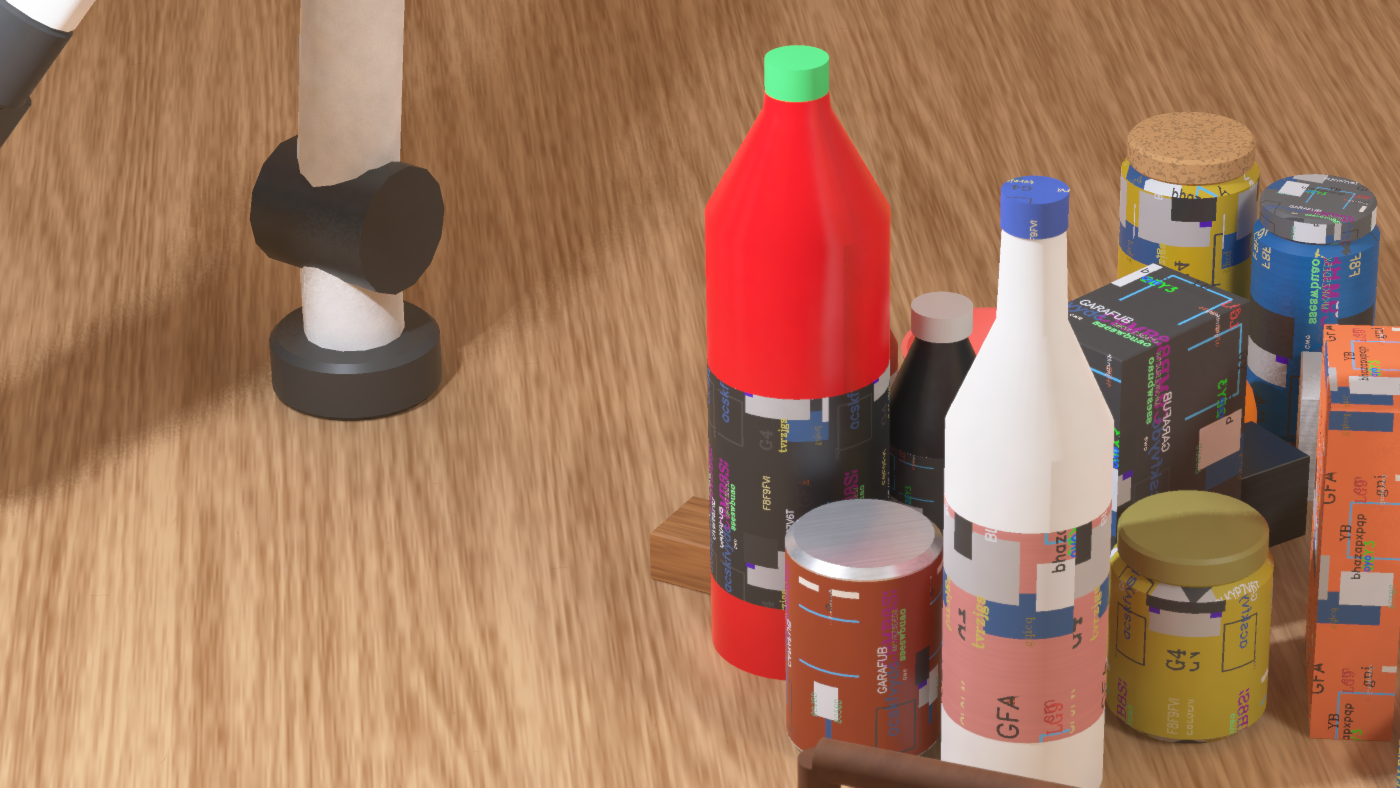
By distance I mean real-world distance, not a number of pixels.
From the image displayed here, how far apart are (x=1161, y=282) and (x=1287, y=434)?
0.23 meters

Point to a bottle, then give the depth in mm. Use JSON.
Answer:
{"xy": [1028, 522], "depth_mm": 1854}

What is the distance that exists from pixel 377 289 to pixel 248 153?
0.39 m

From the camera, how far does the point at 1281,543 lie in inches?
84.61

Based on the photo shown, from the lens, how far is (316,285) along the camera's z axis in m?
2.27

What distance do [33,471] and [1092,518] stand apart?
0.65m

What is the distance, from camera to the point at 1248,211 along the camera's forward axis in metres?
2.24

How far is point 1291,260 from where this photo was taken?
7.197ft

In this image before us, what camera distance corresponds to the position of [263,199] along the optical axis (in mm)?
2263

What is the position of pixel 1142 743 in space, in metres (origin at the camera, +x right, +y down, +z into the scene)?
(0.210, 0.166, 1.980)

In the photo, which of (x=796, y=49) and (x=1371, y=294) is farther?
(x=1371, y=294)

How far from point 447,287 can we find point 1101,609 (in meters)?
0.65

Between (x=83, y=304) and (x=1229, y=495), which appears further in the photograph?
(x=83, y=304)

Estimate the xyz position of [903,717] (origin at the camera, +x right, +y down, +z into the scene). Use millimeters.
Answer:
(95, 152, 1949)

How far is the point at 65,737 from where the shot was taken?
2.00m

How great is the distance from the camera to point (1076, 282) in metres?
2.43

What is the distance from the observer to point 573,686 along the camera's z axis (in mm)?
2034

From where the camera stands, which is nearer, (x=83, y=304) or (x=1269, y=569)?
(x=1269, y=569)
